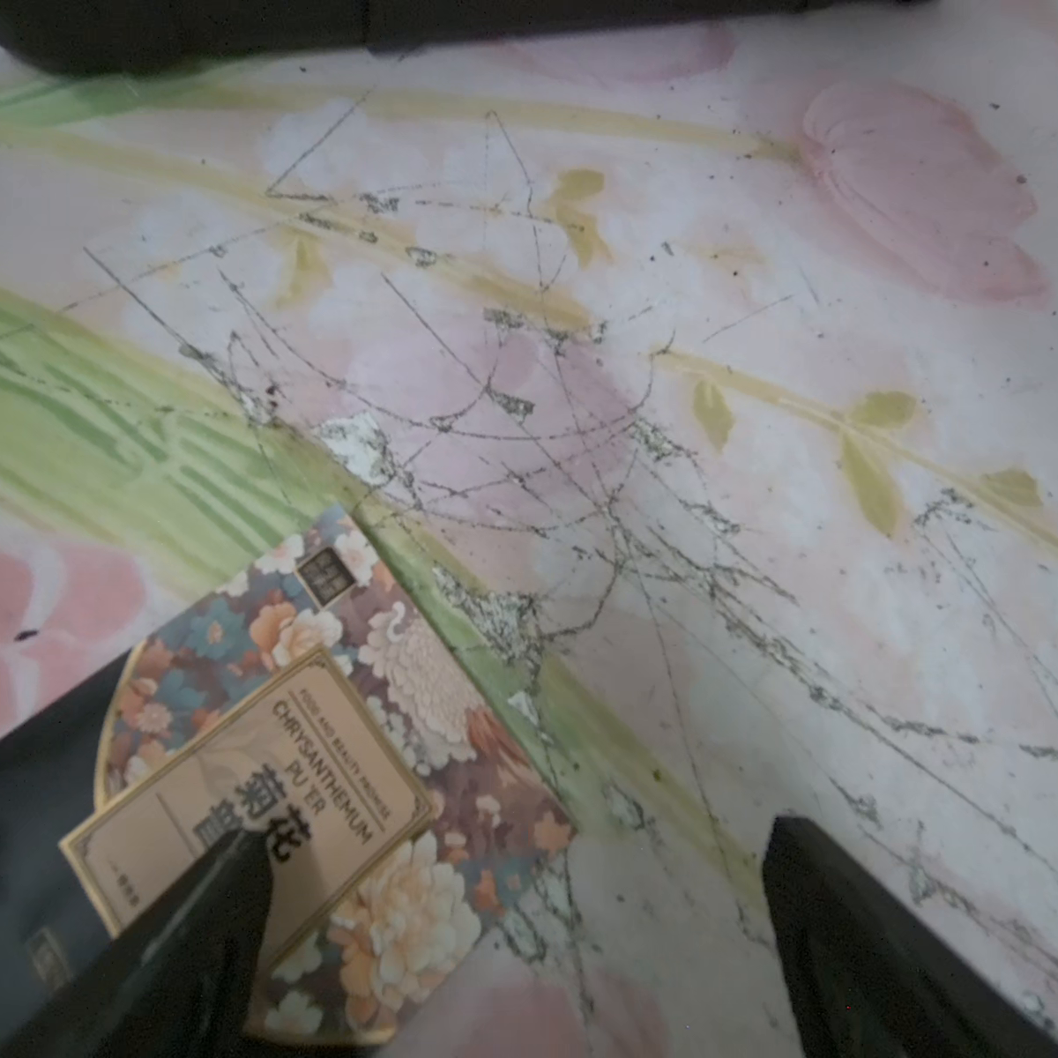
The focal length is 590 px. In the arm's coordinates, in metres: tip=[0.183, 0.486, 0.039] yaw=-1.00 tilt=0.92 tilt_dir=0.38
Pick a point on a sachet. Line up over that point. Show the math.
Sachet: pixel (315, 732)
Going straight down, the gripper lands at: (489, 849)
Gap right in the image ≈ -0.035 m
Gap up in the image ≈ 0.019 m
Image right, in the arm's axes = (cos(yaw), sin(yaw)) = (cos(-1.00), sin(-1.00)) = (0.540, -0.841)
Image up, in the arm's axes = (-sin(yaw), cos(yaw)) = (0.841, 0.540)
Move = gap right × image right + gap up × image up = -0.035 × (0.540, -0.841) + 0.019 × (0.841, 0.540) = (-0.003, 0.040) m
Goal = tip + move = (0.183, 0.486) + (-0.003, 0.040) = (0.180, 0.526) m
Distance to move = √((-0.003)² + 0.040²) = 0.040 m
Lined up to begin with (within 0.02 m)? 0.040 ≥ 0.02, so no
